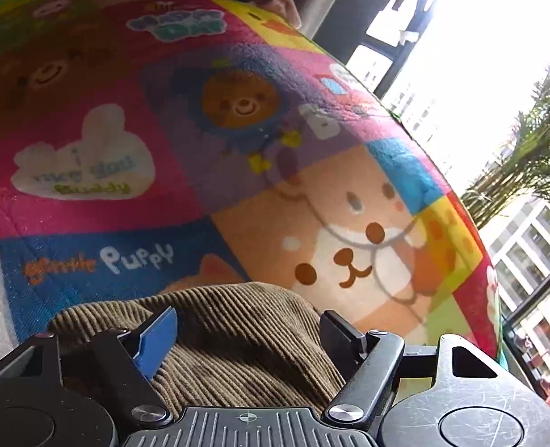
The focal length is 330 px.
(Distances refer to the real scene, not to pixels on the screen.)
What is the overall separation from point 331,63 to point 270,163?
0.837 feet

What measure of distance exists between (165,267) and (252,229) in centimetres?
9.8

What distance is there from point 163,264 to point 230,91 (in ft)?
0.672

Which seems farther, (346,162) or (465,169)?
(465,169)

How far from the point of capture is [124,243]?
0.240 m

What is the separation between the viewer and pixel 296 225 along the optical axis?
0.326 meters

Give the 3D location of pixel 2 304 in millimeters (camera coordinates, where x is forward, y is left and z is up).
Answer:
(142, 157, -46)

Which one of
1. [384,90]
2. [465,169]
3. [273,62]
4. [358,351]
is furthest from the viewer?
[384,90]

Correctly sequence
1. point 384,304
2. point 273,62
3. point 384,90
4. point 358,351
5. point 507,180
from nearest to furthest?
1. point 358,351
2. point 384,304
3. point 273,62
4. point 507,180
5. point 384,90

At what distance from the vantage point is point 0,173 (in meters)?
0.229

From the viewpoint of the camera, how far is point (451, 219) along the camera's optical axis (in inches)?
14.86

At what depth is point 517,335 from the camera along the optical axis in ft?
5.317

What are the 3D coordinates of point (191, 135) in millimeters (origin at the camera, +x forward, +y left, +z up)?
(329, 85, 91)

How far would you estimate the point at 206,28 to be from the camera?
0.391 m

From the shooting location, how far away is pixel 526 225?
1.777m

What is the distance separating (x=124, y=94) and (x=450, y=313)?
17.02 inches

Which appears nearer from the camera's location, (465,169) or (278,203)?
(278,203)

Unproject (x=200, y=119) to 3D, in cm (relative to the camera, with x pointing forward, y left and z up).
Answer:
(33.4, 7.6, 11.0)

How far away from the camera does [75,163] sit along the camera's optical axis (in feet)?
0.959

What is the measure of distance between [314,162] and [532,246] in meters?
2.219

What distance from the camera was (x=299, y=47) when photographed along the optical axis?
46.7 centimetres

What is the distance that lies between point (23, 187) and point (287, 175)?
0.821 ft

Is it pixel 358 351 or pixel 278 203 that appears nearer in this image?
pixel 358 351
